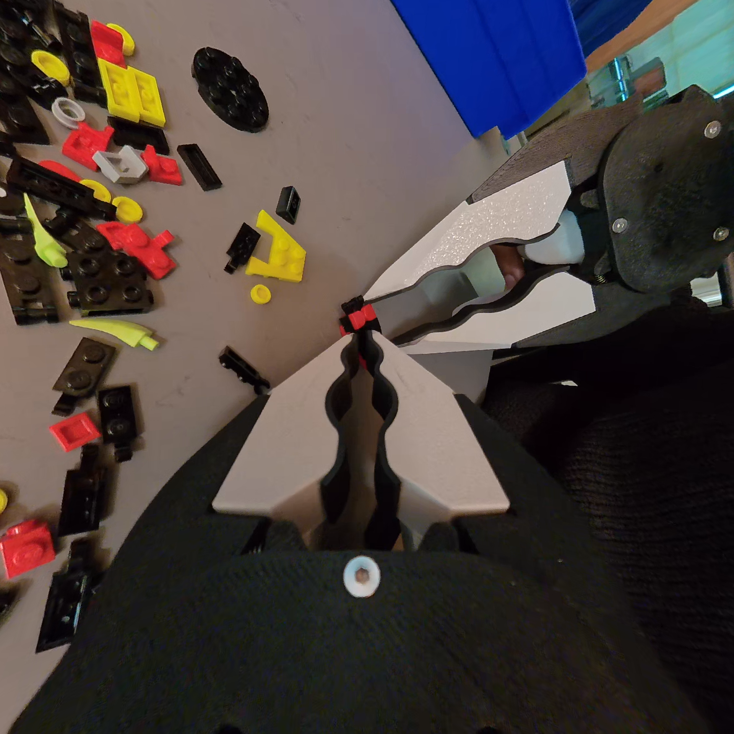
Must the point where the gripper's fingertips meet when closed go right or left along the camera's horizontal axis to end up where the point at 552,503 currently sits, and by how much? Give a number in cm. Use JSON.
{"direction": "right", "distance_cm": 3.9}

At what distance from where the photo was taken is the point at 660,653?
0.132 meters

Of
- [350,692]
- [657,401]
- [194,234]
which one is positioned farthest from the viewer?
[657,401]

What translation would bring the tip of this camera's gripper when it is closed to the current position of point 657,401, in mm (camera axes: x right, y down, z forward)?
(190, 37, 49)

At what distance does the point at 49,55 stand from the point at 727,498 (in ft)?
1.015

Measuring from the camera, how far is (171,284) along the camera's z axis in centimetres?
10.8

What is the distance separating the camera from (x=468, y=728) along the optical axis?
3.7cm

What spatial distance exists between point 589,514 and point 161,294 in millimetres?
232

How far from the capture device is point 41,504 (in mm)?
79

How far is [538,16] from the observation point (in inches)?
9.50

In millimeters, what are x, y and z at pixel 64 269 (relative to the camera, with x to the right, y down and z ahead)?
(-83, -27, 84)

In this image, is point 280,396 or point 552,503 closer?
point 552,503

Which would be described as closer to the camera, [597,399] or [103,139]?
[103,139]

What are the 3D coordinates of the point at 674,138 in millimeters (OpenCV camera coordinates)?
(120, -89, 120)

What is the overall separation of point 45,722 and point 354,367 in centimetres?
10.1

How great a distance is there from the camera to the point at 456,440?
8.0cm

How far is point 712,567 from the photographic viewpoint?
13.5 centimetres

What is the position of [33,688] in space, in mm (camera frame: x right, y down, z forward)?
(-79, 76, 73)

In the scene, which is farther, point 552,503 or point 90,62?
point 90,62

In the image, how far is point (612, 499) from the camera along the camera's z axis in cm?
17.3

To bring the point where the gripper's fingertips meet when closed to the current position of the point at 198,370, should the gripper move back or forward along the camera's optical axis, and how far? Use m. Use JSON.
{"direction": "back", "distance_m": 0.043}

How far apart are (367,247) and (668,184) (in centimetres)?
13.7

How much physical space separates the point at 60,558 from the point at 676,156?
0.807ft

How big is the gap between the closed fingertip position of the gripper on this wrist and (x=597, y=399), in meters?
0.201

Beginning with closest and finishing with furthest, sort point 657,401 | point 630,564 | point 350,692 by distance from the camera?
point 350,692 < point 630,564 < point 657,401

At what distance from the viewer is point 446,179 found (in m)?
0.276

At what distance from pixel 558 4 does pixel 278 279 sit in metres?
0.313
